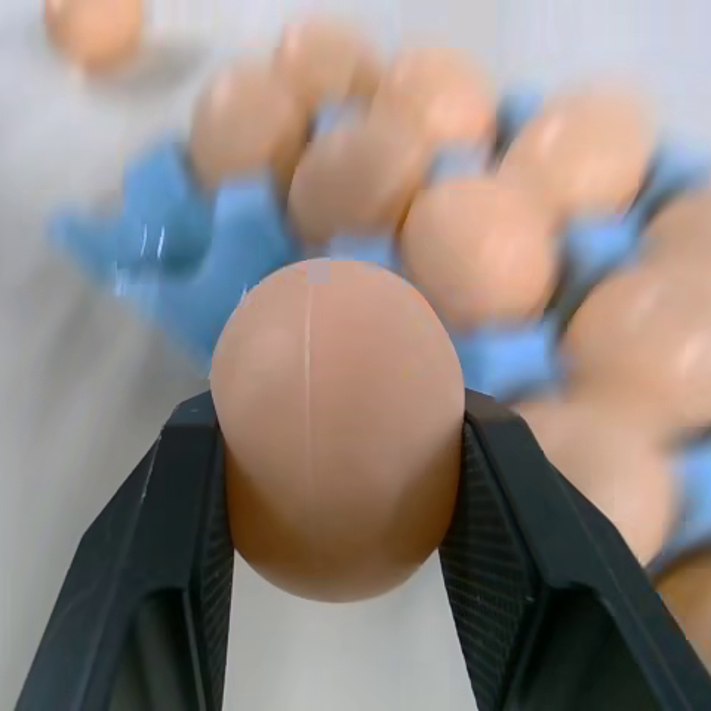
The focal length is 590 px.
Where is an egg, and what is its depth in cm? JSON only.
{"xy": [338, 422], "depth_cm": 7.1}
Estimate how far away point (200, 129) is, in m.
0.207
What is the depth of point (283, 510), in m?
0.073
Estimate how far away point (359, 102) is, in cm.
20.7
